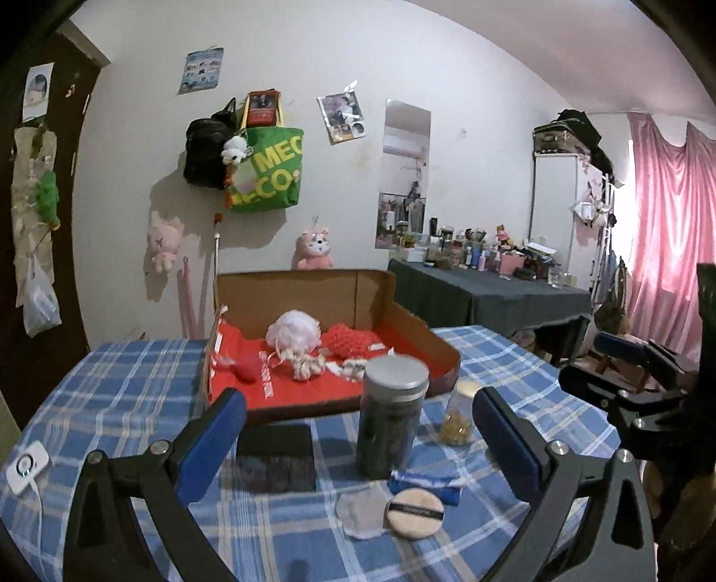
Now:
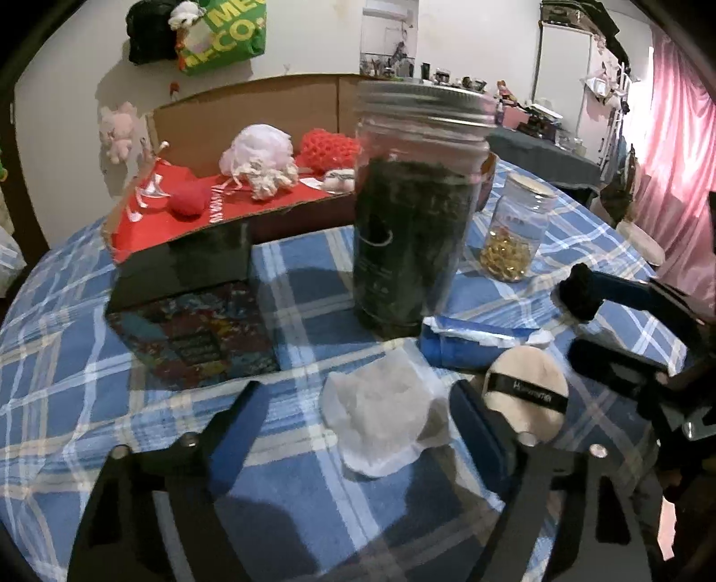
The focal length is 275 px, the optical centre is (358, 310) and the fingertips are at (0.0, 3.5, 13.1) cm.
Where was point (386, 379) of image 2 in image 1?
[369, 498]
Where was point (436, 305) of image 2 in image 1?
[400, 464]
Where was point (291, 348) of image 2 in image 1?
[321, 480]
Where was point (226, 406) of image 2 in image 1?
[287, 504]
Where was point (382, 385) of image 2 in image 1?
[367, 501]
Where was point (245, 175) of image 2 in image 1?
[289, 361]
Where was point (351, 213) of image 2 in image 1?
[358, 406]
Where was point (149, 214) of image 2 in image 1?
[219, 372]
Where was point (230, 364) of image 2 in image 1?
[291, 485]
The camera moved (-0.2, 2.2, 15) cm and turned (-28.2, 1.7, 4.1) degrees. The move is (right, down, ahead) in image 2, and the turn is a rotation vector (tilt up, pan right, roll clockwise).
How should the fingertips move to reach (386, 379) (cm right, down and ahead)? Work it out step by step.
Same point in image 1: (369, 498)
Lens distortion: too large to triangulate
Estimated depth ≈ 12.7 cm
Right of the camera = (x - centre x) * depth / focal length = (386 - 358) * 12.7 / 275 = 1.3 cm
Down from the camera = (y - centre y) * depth / focal length = (379 - 310) * 12.7 / 275 = 3.2 cm
Offset = (right, down, depth) - fingertips = (1.3, 3.2, 12.7) - (0.0, 3.5, 13.1) = (1.3, -0.3, -0.4) cm
Between the fingers? yes
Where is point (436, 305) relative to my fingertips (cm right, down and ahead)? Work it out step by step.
Same point in image 1: (400, 464)
Lens distortion: too large to triangulate
Estimated depth ≈ 14.1 cm
Right of the camera = (x - centre x) * depth / focal length = (436 - 358) * 14.1 / 275 = 4.0 cm
Down from the camera = (y - centre y) * depth / focal length = (305 - 310) * 14.1 / 275 = -0.3 cm
Offset = (right, down, depth) - fingertips = (4.0, -0.3, 14.1) - (0.0, 3.5, 13.1) = (4.0, -3.8, 1.0) cm
Between the fingers? no
